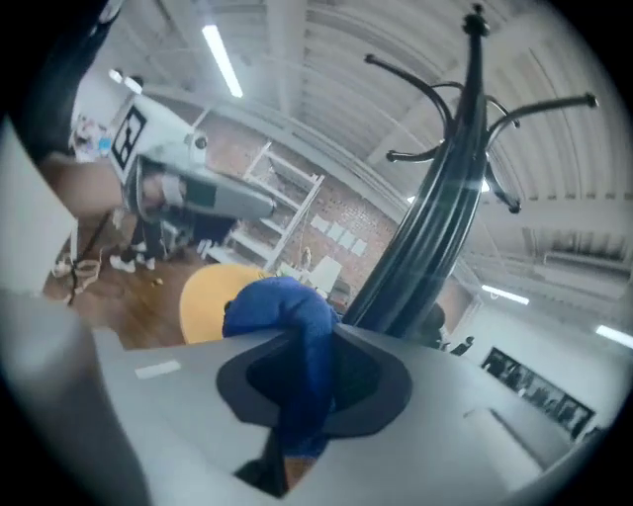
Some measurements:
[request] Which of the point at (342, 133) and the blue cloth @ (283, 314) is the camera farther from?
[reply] The point at (342, 133).
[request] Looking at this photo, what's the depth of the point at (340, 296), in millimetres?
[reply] About 2850 mm.
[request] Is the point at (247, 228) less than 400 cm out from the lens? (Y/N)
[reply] Y.
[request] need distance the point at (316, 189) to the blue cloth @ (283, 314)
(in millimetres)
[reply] About 2129 mm.
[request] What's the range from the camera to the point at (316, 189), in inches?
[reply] About 79.2 in.
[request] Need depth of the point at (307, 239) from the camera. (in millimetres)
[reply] About 2745 mm.
